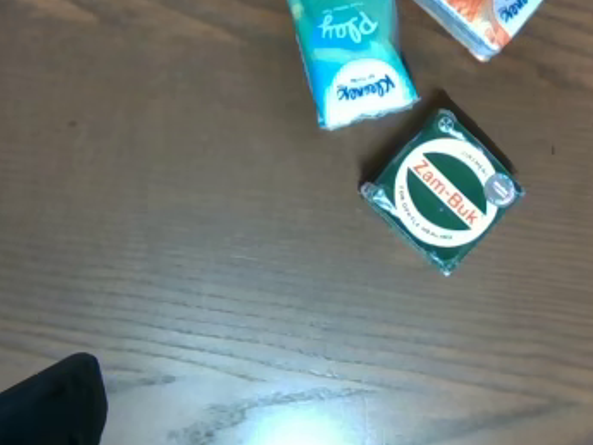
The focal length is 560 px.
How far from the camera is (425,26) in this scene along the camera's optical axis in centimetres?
30.0

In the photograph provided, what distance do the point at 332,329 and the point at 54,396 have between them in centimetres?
22.8

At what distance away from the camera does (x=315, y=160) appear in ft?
1.003

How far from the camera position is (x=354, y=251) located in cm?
30.9

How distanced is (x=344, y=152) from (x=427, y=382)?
0.137 metres

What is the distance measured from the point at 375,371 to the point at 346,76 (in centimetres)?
16.2

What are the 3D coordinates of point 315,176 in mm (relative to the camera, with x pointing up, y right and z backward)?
(26, 11, -306)

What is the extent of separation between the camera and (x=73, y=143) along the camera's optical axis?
0.307 meters

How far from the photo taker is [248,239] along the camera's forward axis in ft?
1.014

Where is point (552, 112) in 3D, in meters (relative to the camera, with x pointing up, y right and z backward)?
(0.063, 0.147, -0.301)

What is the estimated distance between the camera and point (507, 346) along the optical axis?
311 mm

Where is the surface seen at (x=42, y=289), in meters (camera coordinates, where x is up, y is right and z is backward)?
(-0.034, -0.131, -0.312)

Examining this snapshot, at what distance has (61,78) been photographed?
305 mm

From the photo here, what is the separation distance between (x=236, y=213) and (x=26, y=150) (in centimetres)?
11.2

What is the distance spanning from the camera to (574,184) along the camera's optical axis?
304 mm

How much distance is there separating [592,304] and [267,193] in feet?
0.650

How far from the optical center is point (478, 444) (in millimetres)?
314

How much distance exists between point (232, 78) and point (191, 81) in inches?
0.86
